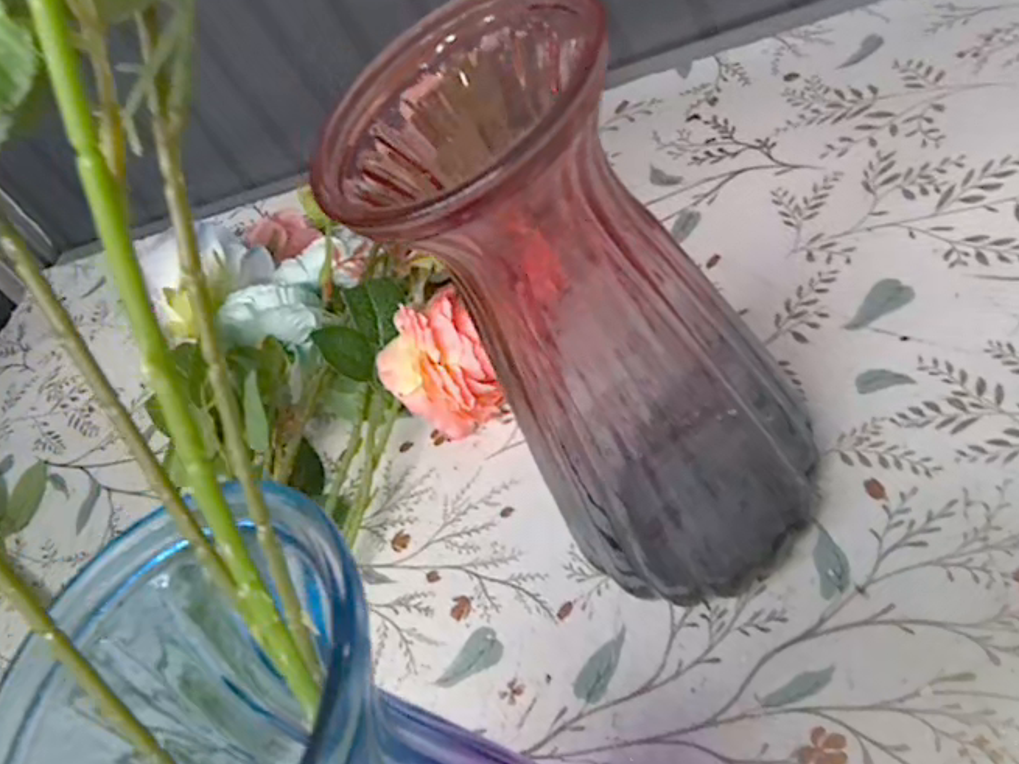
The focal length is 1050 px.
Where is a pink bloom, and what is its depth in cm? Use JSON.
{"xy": [431, 366], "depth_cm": 51.3}
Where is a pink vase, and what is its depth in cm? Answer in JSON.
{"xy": [680, 380], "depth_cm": 34.4}
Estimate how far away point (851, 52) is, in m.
0.56
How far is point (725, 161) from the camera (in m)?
0.56
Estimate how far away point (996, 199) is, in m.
0.45
